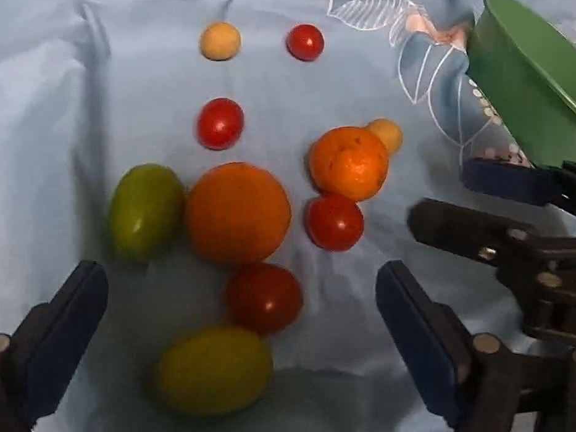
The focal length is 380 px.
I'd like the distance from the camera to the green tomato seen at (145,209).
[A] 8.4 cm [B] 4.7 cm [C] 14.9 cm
[C]
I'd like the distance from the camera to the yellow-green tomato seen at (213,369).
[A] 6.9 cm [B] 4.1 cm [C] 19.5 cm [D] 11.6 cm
[D]
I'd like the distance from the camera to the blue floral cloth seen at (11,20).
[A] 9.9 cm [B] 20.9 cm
[B]
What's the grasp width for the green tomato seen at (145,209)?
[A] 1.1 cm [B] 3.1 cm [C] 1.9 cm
[B]
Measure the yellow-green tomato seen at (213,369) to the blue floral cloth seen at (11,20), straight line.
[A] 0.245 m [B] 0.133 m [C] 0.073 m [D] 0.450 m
[A]
